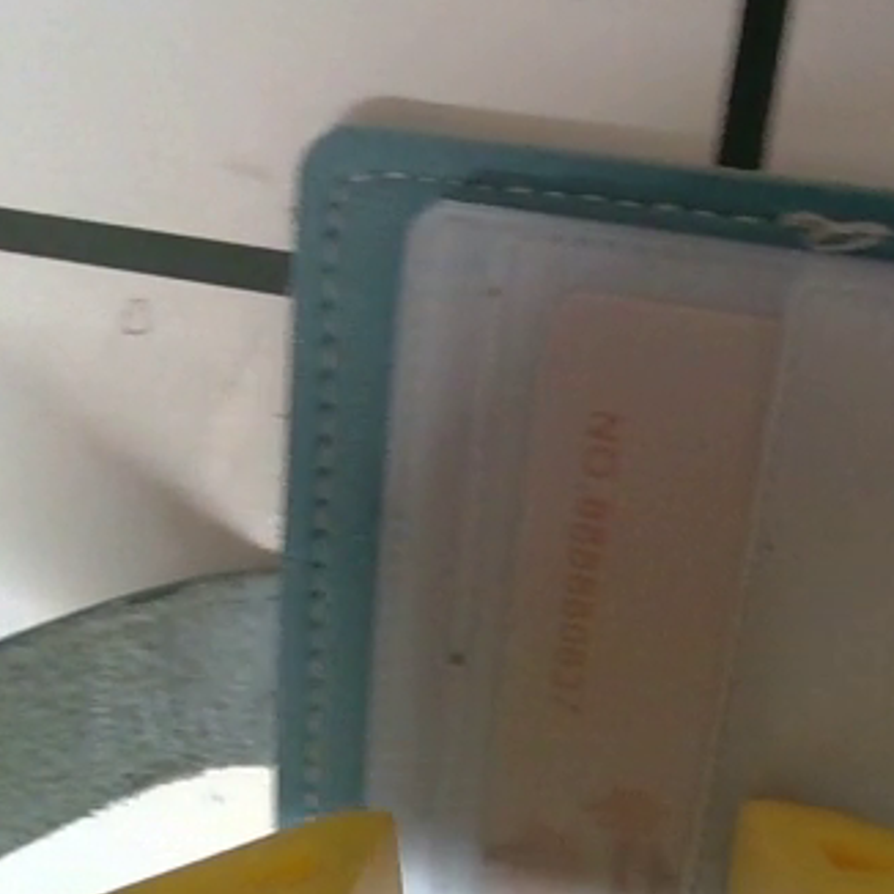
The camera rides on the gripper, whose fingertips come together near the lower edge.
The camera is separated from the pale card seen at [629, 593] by 8.8 centimetres.
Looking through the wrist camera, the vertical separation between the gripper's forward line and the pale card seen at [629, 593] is 2.4 centimetres up.
